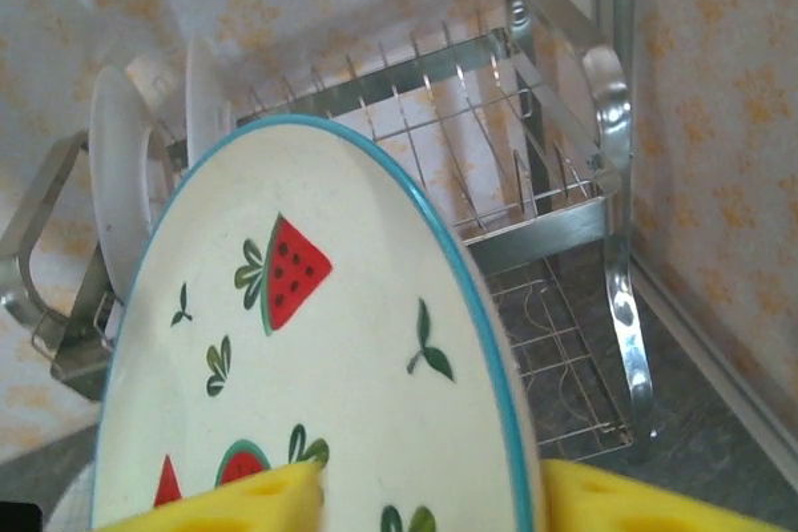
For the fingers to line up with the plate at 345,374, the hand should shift 0.023 m to the left.
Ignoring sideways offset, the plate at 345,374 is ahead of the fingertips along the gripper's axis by 0.046 m.
